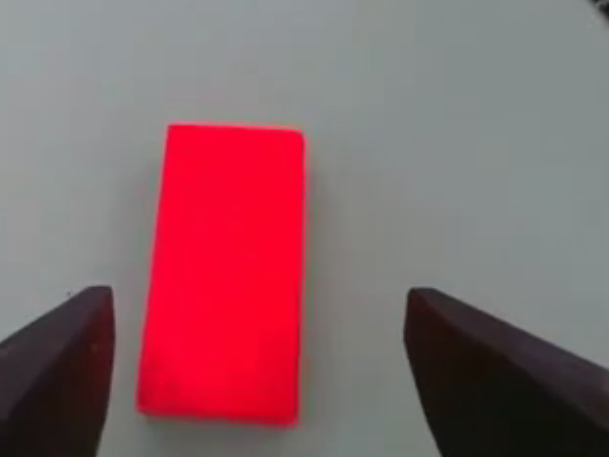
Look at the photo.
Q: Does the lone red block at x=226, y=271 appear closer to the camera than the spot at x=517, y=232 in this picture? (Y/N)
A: Y
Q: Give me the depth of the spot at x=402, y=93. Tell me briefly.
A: It's roughly 0.168 metres from the lens.
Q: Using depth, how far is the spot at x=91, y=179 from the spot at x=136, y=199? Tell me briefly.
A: Close to 0.013 metres.
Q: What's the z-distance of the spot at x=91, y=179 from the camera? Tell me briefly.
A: It's 0.148 metres away.
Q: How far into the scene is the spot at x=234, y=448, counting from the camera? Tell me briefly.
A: I'd estimate 0.129 metres.
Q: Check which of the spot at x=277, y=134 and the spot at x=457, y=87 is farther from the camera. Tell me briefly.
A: the spot at x=457, y=87
